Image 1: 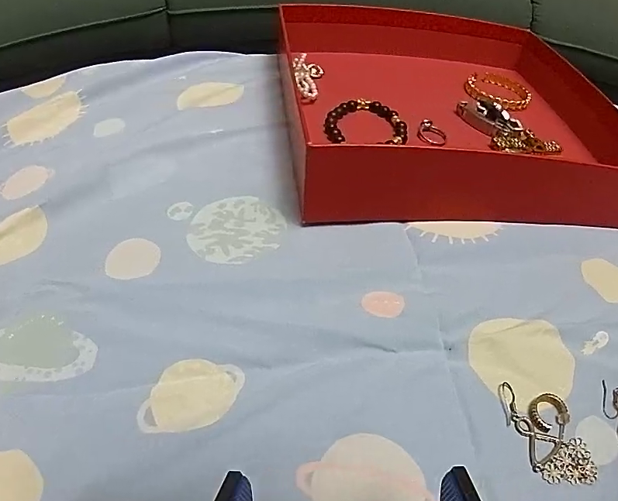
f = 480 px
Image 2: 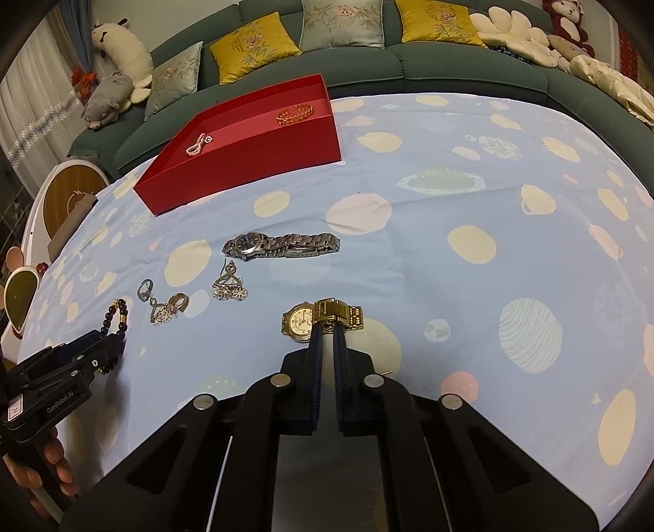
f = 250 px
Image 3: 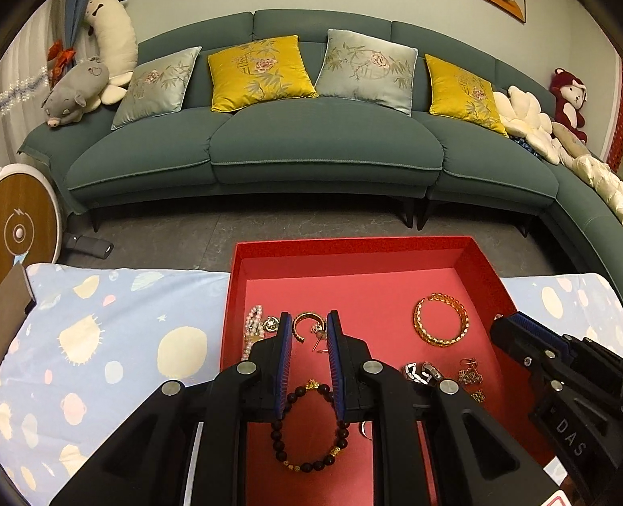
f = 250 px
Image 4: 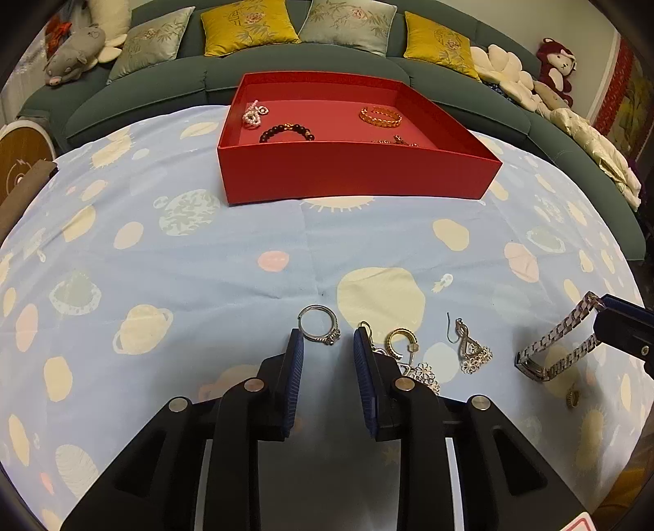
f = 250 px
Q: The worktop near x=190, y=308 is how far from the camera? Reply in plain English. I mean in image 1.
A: The camera sees the worktop near x=190, y=308 at a depth of 8 in.
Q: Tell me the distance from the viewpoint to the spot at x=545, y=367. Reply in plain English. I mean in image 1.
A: The camera sees the spot at x=545, y=367 at a depth of 8 in.
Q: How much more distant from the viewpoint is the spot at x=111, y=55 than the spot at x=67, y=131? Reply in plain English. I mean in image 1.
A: The offset in depth of the spot at x=111, y=55 relative to the spot at x=67, y=131 is 21 in.
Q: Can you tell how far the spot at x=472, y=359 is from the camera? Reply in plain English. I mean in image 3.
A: The distance from the camera to the spot at x=472, y=359 is 7 in.
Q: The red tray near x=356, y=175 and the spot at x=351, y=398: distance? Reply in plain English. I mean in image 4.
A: The real-world distance between the red tray near x=356, y=175 and the spot at x=351, y=398 is approximately 6 in.
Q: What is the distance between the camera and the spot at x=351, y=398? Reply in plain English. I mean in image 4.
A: From the lens, the spot at x=351, y=398 is about 5 in away.
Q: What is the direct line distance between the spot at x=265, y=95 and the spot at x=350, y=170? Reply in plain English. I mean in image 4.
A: A straight line from the spot at x=265, y=95 to the spot at x=350, y=170 would be 10 in long.
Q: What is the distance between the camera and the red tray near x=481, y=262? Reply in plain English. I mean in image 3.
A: The camera sees the red tray near x=481, y=262 at a depth of 8 in.
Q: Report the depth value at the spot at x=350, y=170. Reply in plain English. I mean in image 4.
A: In camera coordinates, the spot at x=350, y=170 has a depth of 7 in.
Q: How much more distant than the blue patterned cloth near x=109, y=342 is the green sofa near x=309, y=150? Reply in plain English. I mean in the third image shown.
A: Relative to the camera, the green sofa near x=309, y=150 is deeper than the blue patterned cloth near x=109, y=342 by 18 in.
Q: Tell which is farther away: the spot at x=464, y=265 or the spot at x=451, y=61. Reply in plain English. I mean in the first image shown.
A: Between the spot at x=464, y=265 and the spot at x=451, y=61, the greater distance from the camera belongs to the spot at x=451, y=61.
